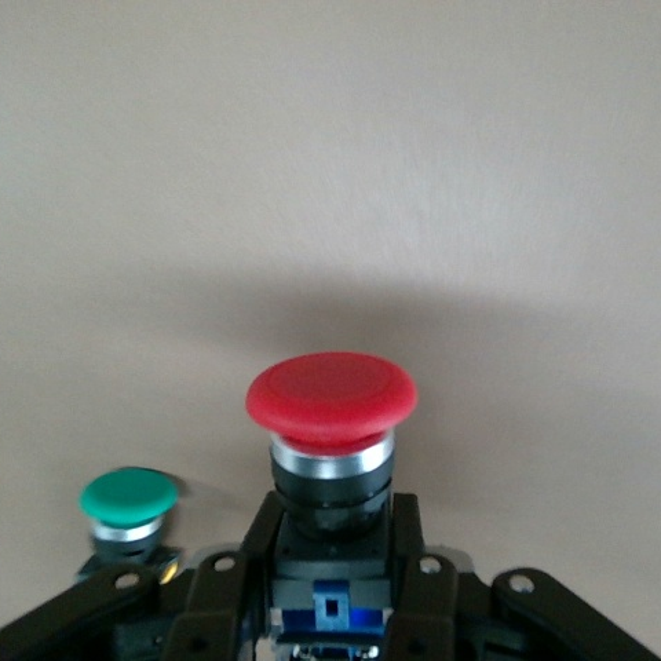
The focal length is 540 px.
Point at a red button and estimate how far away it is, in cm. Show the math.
Location: (331, 405)
Edges: (247, 404), (415, 404)
Apparent size = 415 - 247 = 168 px
Actual size ≈ 3.9 cm
Depth = focal length · actual size / apparent size = 540 · 3.9 / 168 = 12.5 cm
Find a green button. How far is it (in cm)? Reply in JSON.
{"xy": [126, 496], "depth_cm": 22.9}
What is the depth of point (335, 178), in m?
0.230
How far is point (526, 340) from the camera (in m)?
0.239
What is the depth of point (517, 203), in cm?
23.0
